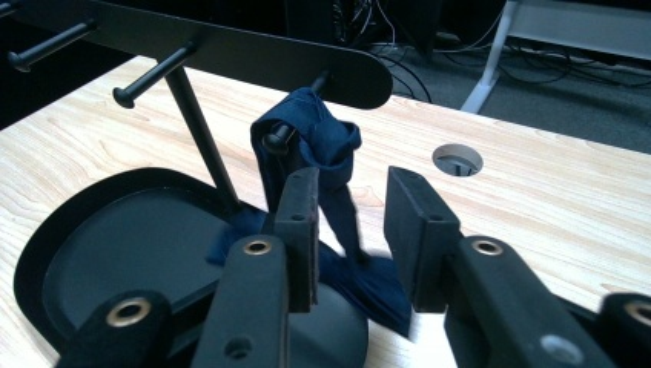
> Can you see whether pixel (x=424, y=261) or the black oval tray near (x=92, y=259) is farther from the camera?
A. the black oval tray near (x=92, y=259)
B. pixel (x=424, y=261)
A
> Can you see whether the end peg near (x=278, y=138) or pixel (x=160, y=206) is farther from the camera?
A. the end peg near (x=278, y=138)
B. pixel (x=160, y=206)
B
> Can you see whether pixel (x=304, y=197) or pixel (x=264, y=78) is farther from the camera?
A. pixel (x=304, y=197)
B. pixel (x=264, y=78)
B
